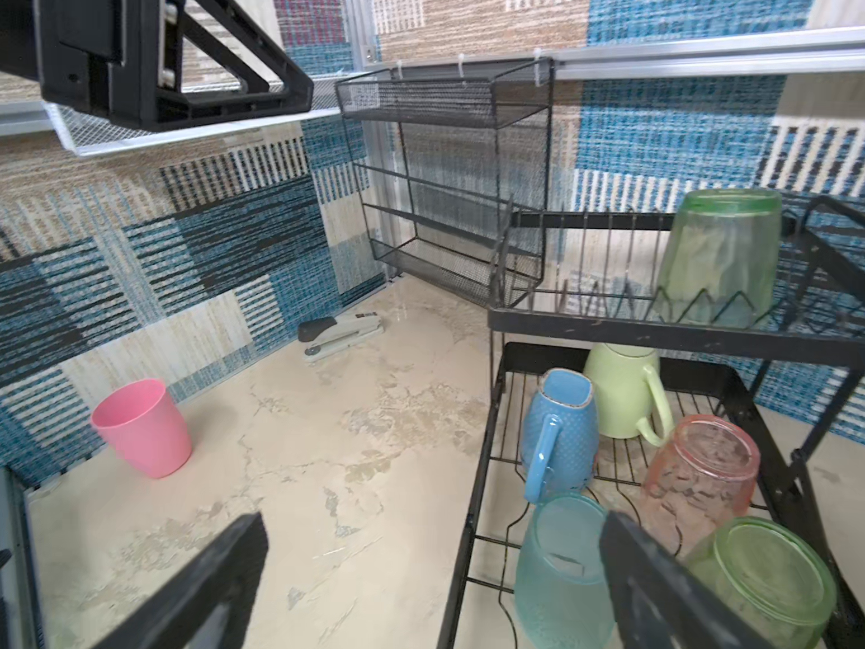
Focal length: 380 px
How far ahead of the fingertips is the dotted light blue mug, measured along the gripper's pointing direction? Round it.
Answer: Approx. 22 centimetres.
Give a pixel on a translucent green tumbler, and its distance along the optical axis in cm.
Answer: (766, 579), 25 centimetres
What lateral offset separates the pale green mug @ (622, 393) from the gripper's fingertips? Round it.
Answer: Right by 21 centimetres.
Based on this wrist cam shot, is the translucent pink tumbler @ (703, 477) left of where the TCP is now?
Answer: No.
